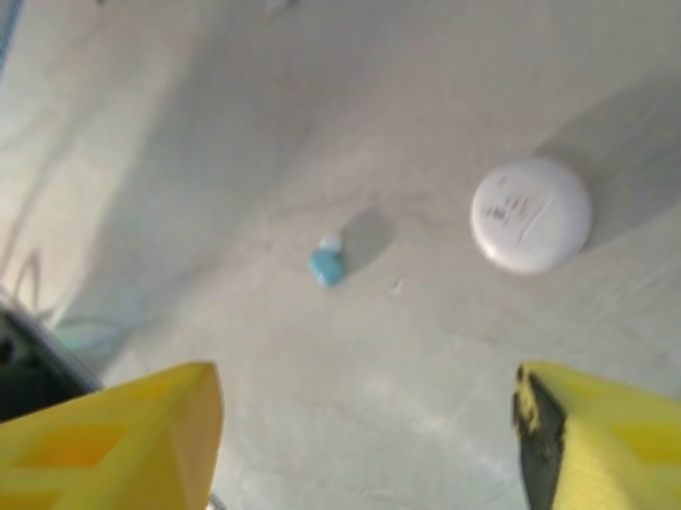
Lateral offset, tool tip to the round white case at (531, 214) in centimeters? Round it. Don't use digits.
right seven centimetres
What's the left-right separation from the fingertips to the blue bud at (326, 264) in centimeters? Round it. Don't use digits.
left two centimetres
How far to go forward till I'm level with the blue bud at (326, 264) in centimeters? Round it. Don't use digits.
seventeen centimetres
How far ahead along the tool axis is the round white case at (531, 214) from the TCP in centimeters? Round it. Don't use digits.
twelve centimetres
